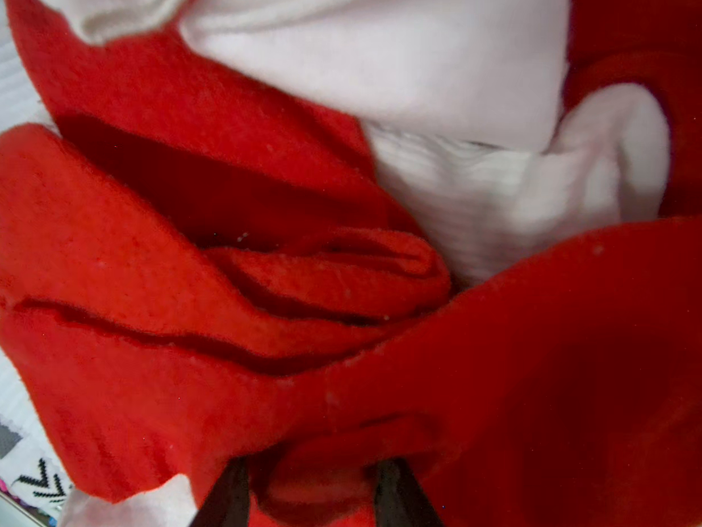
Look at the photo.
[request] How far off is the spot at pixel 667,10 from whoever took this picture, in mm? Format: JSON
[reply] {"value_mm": 100}
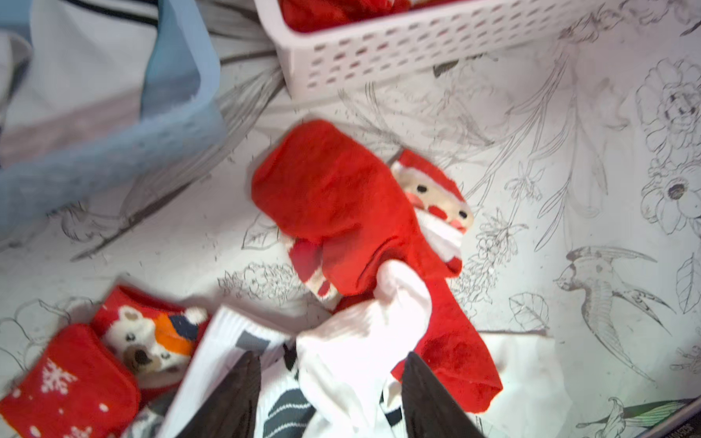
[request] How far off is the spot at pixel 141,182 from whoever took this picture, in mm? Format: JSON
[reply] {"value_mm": 186}
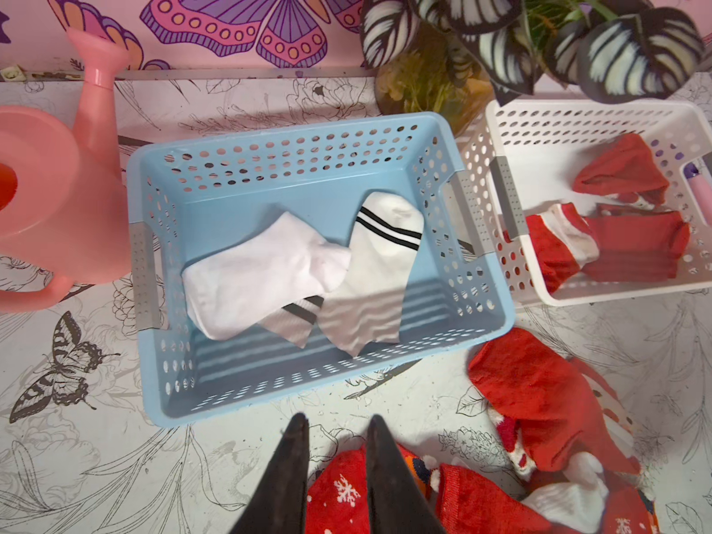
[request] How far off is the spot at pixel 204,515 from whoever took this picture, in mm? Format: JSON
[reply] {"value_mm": 255}
